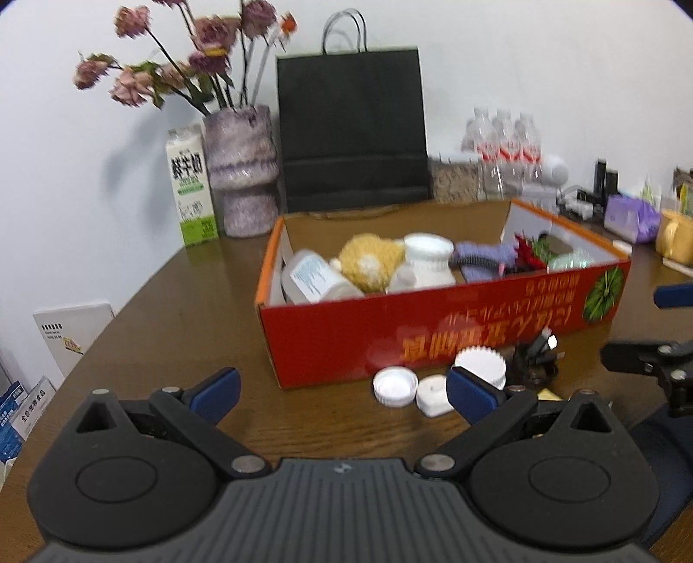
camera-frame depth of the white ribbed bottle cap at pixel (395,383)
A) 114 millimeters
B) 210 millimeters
B
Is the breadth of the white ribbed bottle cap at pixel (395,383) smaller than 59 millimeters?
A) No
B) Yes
B
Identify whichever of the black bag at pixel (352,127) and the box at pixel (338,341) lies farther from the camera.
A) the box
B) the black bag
B
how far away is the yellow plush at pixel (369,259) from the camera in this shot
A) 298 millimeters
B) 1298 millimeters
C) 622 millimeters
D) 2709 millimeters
A
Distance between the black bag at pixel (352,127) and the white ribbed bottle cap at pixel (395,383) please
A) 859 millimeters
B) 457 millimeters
B
